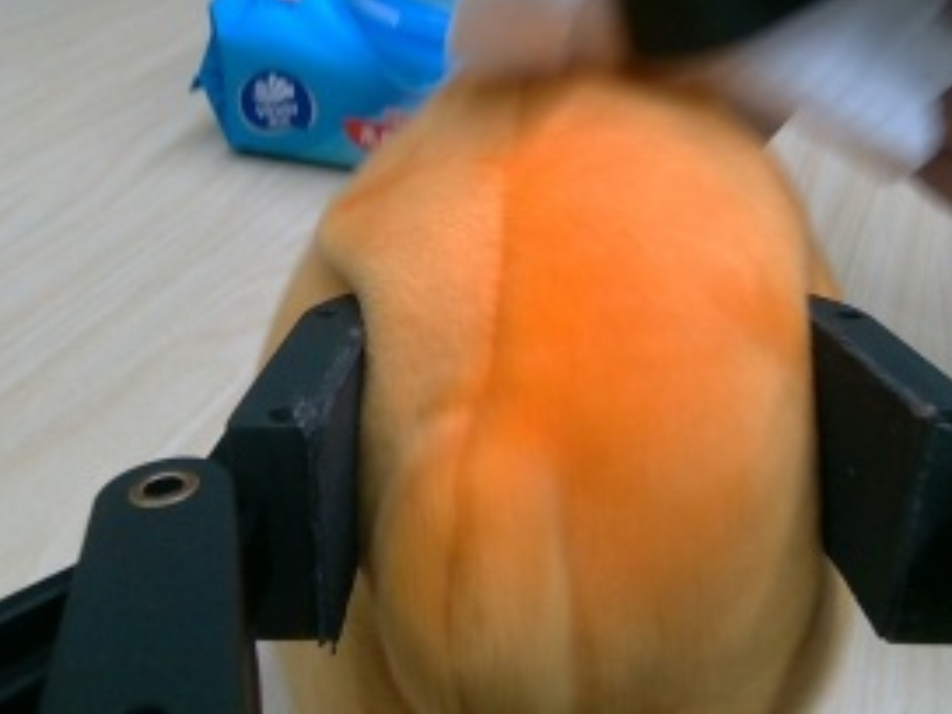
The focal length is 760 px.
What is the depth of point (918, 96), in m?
0.117
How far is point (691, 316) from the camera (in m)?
0.083
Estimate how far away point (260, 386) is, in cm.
7.5
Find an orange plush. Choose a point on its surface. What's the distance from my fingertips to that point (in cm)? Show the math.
Where the fingertips would meet: pixel (575, 345), depth ≈ 11.4 cm
Orange plush: pixel (565, 243), depth ≈ 8.6 cm
Ahead = object depth − fingertip depth = 8.6 − 11.4 = -2.8 cm
Right of the fingertips ≈ -0.3 cm
Down from the fingertips ≈ -1.3 cm
Straight-line distance = √(ahead² + right² + down²) = √((-2.8)² + (-0.3)² + (-1.3)²) = 3.1 cm
